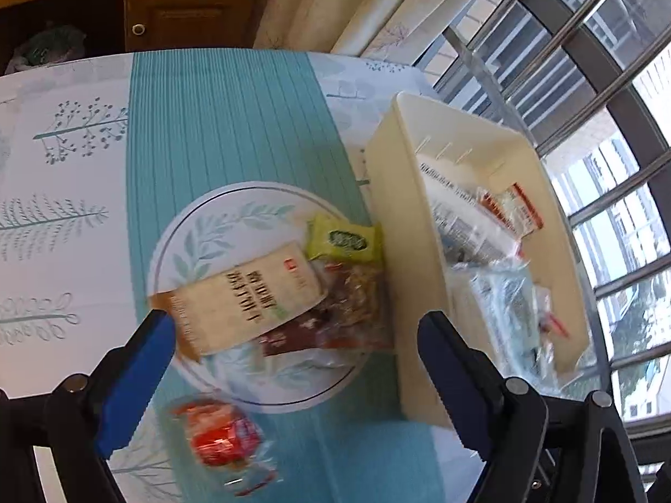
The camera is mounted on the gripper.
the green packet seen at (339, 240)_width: 1.4 inches
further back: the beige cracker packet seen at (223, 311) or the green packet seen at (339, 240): the green packet
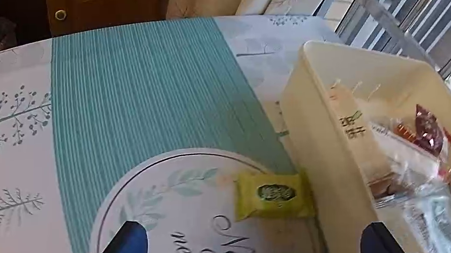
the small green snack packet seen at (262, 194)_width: 1.6 inches
